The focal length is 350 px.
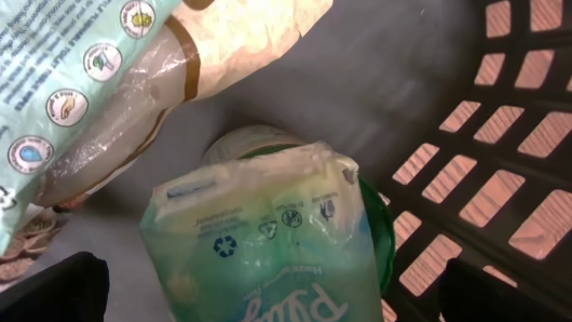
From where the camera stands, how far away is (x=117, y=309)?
191 mm

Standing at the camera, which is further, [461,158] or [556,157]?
[461,158]

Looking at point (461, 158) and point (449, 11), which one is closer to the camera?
point (461, 158)

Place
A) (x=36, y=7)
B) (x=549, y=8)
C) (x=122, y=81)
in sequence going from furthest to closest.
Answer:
(x=549, y=8) → (x=122, y=81) → (x=36, y=7)

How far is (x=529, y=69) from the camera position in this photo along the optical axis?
165 millimetres

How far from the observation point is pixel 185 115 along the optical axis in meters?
0.177

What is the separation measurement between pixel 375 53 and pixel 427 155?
0.204ft

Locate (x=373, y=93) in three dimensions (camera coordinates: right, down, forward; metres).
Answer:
(0.049, -0.038, 0.199)

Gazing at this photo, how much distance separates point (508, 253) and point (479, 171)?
0.137 feet

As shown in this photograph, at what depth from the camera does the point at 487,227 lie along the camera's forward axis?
136mm

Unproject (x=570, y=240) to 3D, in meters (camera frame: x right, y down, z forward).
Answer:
(0.090, 0.025, 0.115)

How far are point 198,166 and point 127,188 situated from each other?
3.7 centimetres

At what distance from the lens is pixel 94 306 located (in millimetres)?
92

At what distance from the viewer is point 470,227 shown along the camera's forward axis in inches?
5.56

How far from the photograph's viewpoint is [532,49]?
0.165 m

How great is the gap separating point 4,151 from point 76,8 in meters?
0.051

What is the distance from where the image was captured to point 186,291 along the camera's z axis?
0.081 meters

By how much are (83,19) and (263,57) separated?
0.257 feet

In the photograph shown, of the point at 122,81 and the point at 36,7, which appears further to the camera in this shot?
the point at 122,81

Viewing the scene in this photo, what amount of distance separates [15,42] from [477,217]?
17.4cm

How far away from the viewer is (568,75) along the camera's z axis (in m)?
0.149

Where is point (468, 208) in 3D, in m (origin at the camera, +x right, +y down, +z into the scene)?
(0.075, 0.019, 0.147)

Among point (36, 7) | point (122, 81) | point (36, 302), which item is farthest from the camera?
point (122, 81)
